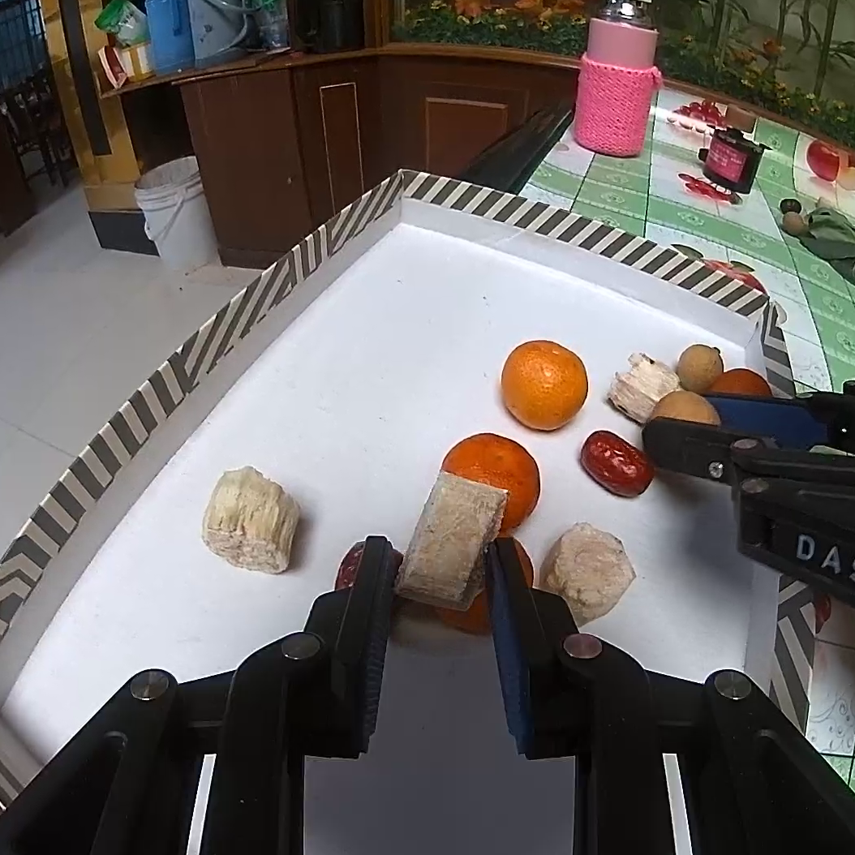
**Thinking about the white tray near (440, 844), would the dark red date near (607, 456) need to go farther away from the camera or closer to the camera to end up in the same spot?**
Closer

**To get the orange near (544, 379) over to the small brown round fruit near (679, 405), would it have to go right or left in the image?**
Right

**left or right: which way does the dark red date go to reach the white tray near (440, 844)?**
Left

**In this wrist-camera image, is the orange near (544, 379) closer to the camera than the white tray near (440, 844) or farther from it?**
Farther

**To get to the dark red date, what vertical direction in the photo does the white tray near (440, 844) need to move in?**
Up

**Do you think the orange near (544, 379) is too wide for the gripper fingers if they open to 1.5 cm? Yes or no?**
Yes

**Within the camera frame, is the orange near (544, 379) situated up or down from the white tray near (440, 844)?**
Up

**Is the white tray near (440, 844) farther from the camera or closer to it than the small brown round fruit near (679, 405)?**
Closer

